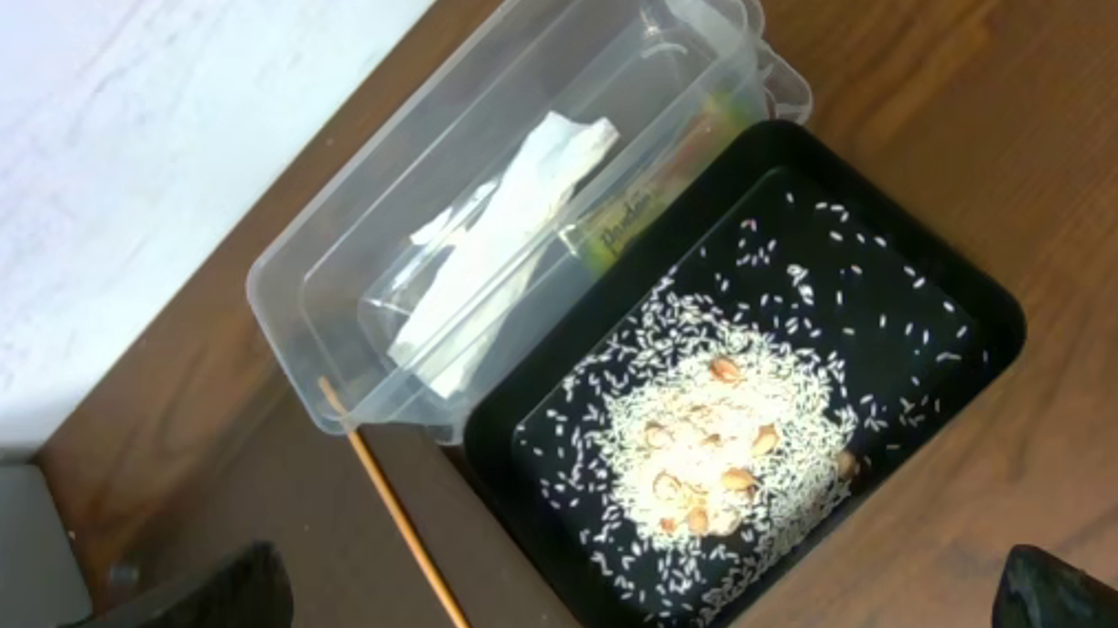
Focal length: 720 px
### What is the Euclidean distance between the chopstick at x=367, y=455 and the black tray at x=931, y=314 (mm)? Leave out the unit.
371

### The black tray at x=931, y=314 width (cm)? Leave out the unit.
19.1

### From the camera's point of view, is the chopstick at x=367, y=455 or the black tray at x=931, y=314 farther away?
chopstick

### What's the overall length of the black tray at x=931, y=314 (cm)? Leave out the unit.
28.8

